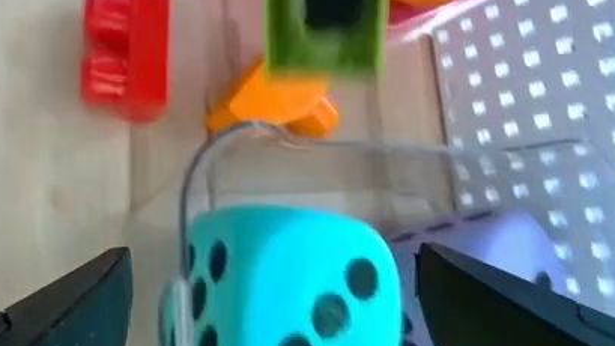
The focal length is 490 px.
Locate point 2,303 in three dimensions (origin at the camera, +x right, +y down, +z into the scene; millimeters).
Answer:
(-131, 56, 194)

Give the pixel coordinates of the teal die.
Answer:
(287, 319)

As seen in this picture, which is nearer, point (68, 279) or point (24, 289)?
point (68, 279)

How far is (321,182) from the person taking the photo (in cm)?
30.8

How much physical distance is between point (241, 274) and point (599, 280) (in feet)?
0.734

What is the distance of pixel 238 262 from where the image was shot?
0.180 metres

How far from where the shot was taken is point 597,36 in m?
0.300

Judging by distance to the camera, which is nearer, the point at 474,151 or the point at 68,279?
the point at 68,279

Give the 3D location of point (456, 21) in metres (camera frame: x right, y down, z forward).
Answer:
(0.105, -0.108, 0.374)

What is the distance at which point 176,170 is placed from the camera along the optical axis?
25.3 centimetres

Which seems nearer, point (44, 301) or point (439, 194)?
point (44, 301)

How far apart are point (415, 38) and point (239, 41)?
15.4cm

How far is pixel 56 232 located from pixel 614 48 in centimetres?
30.7

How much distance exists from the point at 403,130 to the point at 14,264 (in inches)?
10.30

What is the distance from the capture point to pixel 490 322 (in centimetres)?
8.5

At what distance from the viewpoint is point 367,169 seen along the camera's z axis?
33.3 cm

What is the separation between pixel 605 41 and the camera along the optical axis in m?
0.297

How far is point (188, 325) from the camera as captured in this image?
0.196m
